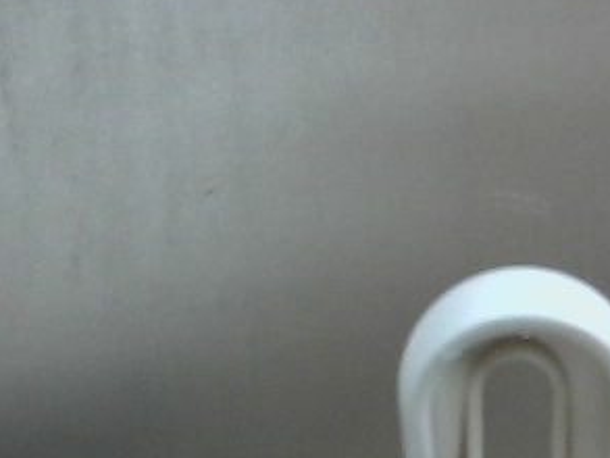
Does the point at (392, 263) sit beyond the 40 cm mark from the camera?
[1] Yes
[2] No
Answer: 2
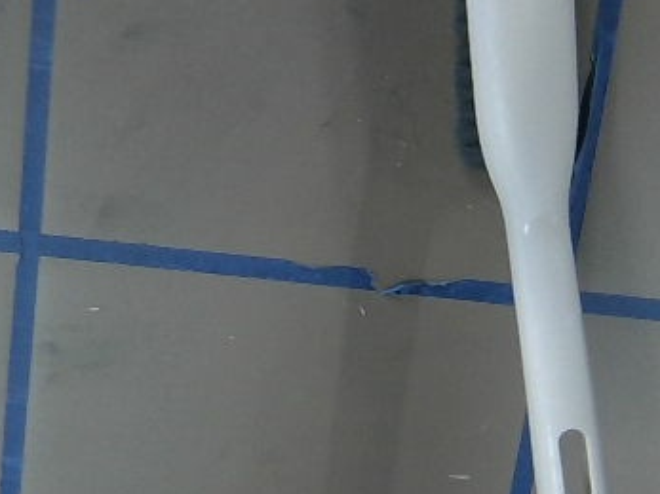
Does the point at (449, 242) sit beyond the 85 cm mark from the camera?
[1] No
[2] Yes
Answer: 1
